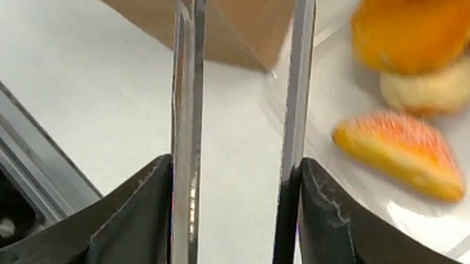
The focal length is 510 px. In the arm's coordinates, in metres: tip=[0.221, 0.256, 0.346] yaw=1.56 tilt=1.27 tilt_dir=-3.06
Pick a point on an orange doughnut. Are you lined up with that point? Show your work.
Orange doughnut: at (427, 4)
Spot straight below the gripper: (360, 261)
Gap right in the image ≈ 0.077 m
Gap up in the image ≈ 0.185 m
Image right, in the arm's axes = (cos(yaw), sin(yaw)) = (cos(1.56), sin(1.56)) = (0.011, 1.000)
Image up, in the arm's axes = (-sin(yaw), cos(yaw)) = (-1.000, 0.011)
Move = gap right × image right + gap up × image up = 0.077 × (0.011, 1.000) + 0.185 × (-1.000, 0.011) = (-0.184, 0.079) m
Goal = tip + move = (0.221, 0.256) + (-0.184, 0.079) = (0.037, 0.335) m
Distance to move = √((-0.184)² + 0.079²) = 0.200 m
Lined up (within 0.02 m)? 0.200 ≥ 0.02, so no
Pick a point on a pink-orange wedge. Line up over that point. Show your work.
Pink-orange wedge: at (402, 157)
Spot straight below the gripper: (360, 261)
Gap right in the image ≈ 0.044 m
Gap up in the image ≈ 0.071 m
Image right, in the arm's axes = (cos(yaw), sin(yaw)) = (cos(1.56), sin(1.56)) = (0.011, 1.000)
Image up, in the arm's axes = (-sin(yaw), cos(yaw)) = (-1.000, 0.011)
Move = gap right × image right + gap up × image up = 0.044 × (0.011, 1.000) + 0.071 × (-1.000, 0.011) = (-0.071, 0.045) m
Goal = tip + move = (0.221, 0.256) + (-0.071, 0.045) = (0.150, 0.301) m
Distance to move = √((-0.071)² + 0.045²) = 0.084 m
Lined up already (within 0.02 m)? 0.084 ≥ 0.02, so no
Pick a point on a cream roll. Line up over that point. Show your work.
Cream roll: at (431, 88)
Spot straight below the gripper: (360, 261)
Gap right in the image ≈ 0.072 m
Gap up in the image ≈ 0.120 m
Image right, in the arm's axes = (cos(yaw), sin(yaw)) = (cos(1.56), sin(1.56)) = (0.011, 1.000)
Image up, in the arm's axes = (-sin(yaw), cos(yaw)) = (-1.000, 0.011)
Move = gap right × image right + gap up × image up = 0.072 × (0.011, 1.000) + 0.120 × (-1.000, 0.011) = (-0.119, 0.073) m
Goal = tip + move = (0.221, 0.256) + (-0.119, 0.073) = (0.102, 0.329) m
Distance to move = √((-0.119)² + 0.073²) = 0.140 m
Lined up already (within 0.02 m)? 0.140 ≥ 0.02, so no
